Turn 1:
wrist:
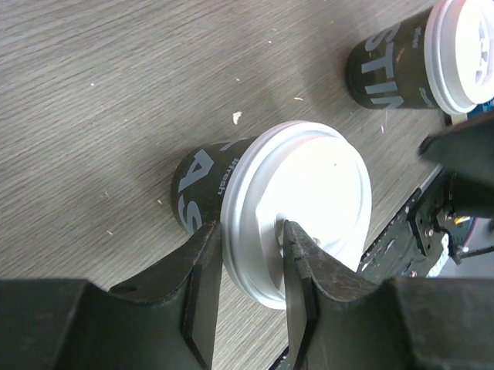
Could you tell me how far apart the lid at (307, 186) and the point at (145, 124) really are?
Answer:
11cm.
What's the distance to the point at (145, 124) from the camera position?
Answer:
21cm.
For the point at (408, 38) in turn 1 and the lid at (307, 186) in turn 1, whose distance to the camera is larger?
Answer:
The point at (408, 38) in turn 1.
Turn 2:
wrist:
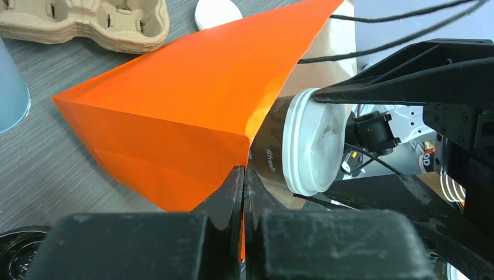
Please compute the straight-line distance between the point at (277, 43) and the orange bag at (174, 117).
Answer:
10cm.
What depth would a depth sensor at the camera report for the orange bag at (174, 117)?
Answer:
17cm.
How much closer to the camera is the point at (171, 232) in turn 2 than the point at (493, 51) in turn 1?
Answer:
22cm.
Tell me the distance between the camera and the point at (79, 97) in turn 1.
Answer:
19cm.
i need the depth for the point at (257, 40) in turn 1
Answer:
25cm.
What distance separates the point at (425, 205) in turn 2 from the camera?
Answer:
17cm.
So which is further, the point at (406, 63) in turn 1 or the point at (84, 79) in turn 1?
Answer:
The point at (406, 63) in turn 1.
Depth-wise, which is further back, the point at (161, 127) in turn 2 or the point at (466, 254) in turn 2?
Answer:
The point at (161, 127) in turn 2.
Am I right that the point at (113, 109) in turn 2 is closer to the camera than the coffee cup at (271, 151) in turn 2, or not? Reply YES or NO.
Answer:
NO.
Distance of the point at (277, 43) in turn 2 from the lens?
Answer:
21cm.
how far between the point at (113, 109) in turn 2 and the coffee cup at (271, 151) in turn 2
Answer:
14cm.
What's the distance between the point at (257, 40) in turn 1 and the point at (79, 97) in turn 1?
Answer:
14cm.
